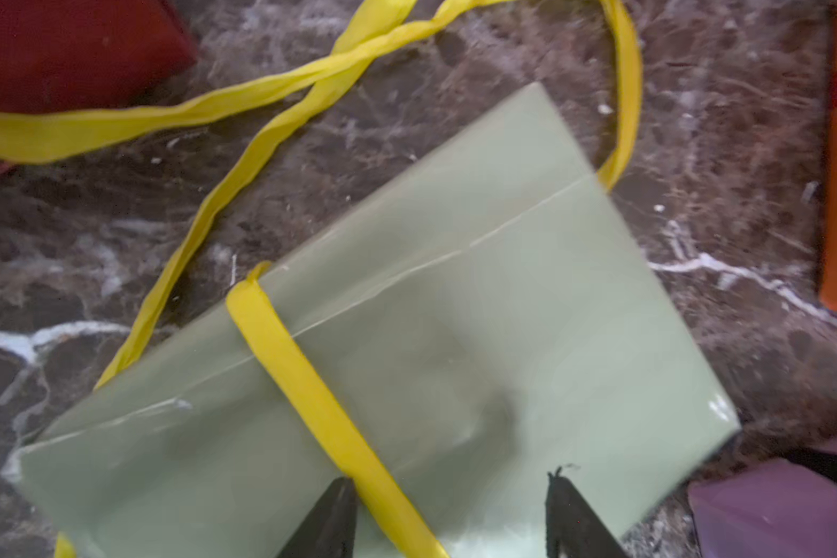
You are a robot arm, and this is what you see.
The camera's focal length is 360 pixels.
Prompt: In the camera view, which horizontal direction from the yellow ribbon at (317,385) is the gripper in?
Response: Right.

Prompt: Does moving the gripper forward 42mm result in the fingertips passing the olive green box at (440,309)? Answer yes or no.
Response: Yes.

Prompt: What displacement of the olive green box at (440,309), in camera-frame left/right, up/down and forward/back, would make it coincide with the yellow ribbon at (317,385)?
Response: 32mm to the left, 18mm down, 11mm back.

